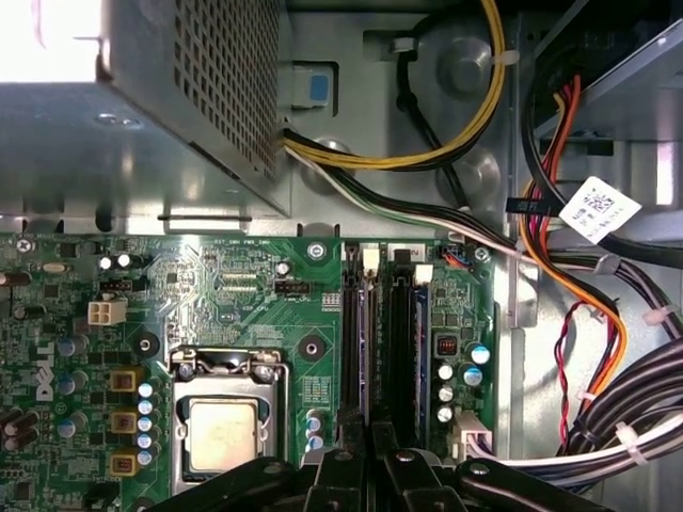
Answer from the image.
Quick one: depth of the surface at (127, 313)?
approximately 18.9 cm
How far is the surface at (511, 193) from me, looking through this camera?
approximately 19.3 cm
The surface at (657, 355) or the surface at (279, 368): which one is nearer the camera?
the surface at (657, 355)
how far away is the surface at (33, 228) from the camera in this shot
approximately 19.5 cm
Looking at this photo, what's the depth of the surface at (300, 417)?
approximately 18.7 cm
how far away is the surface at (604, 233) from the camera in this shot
approximately 11.2 cm
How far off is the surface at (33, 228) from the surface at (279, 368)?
approximately 13.2 cm
